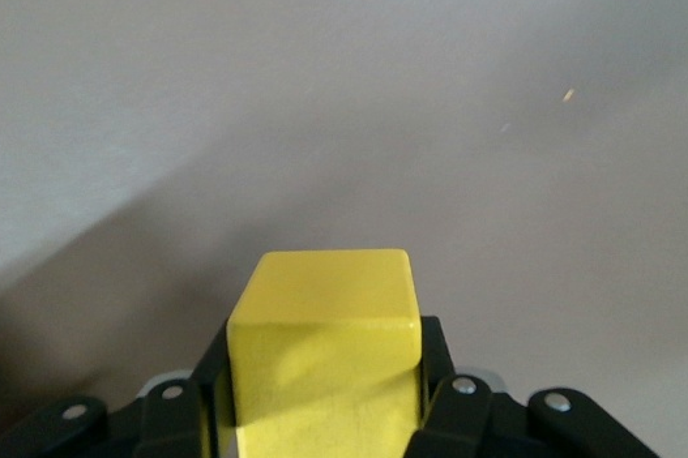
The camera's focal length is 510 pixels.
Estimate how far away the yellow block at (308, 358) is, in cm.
13.0
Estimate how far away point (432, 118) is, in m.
0.338
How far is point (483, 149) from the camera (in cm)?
34.2
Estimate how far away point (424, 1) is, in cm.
32.1
